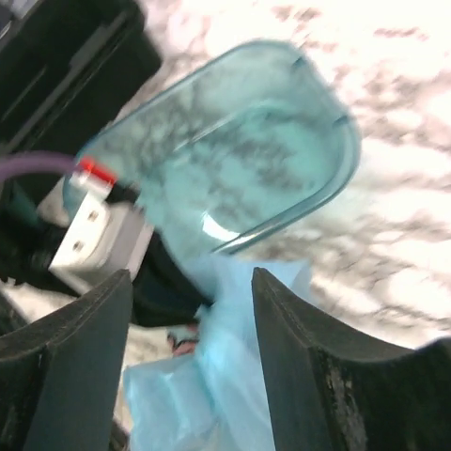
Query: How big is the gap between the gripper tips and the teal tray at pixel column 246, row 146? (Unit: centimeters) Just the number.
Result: 40.0
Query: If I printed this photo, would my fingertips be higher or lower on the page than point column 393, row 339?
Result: higher
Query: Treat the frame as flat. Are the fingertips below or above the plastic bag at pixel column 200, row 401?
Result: above
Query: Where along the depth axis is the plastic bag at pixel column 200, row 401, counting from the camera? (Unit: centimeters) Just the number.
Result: 25.0
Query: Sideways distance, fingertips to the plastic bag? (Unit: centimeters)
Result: 0.2 to the right
